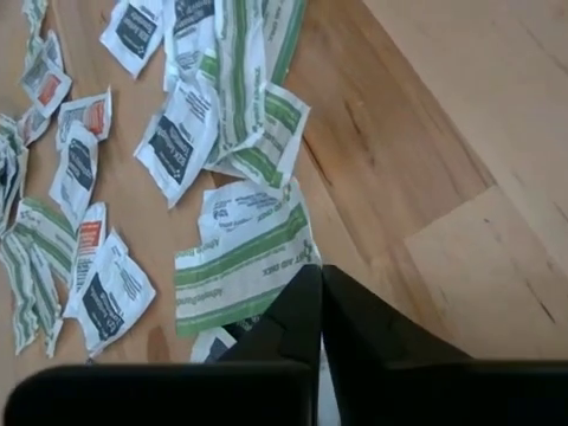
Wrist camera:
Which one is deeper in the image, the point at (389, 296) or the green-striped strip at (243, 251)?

green-striped strip at (243, 251)

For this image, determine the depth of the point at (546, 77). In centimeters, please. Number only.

9.6

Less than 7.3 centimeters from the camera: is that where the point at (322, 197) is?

No.

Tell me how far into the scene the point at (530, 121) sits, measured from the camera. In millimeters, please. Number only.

96

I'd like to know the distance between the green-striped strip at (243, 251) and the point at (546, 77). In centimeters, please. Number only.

10.7

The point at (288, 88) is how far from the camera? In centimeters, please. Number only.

14.5

